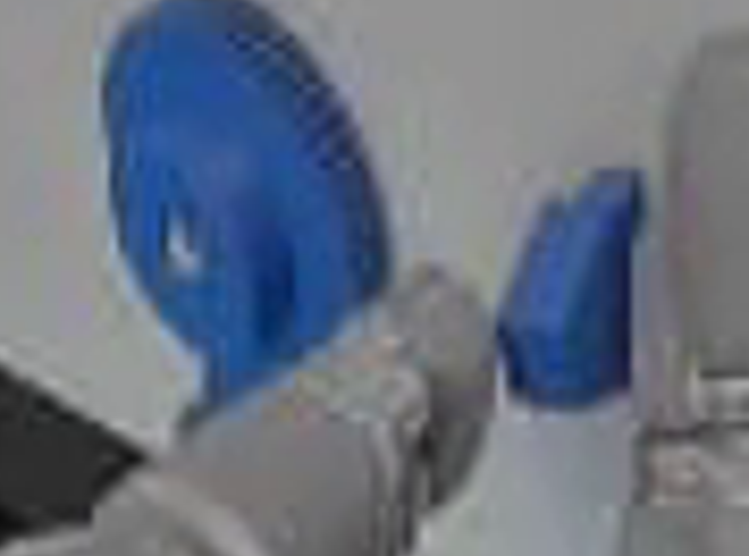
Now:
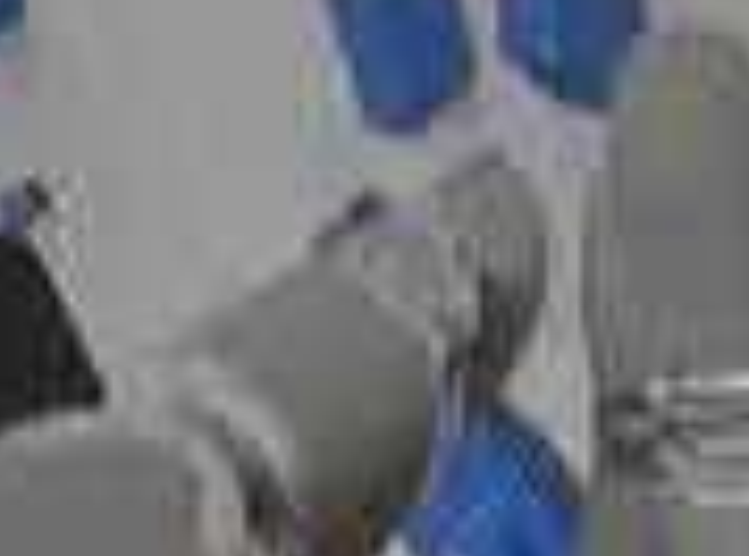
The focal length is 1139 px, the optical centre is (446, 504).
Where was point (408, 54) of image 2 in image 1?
out of view
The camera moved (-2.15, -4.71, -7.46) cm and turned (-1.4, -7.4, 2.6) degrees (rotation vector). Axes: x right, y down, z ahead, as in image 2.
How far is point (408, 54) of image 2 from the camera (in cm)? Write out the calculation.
Match in image 1: out of view, so can't triangulate
Depth ≈ 16.4 cm
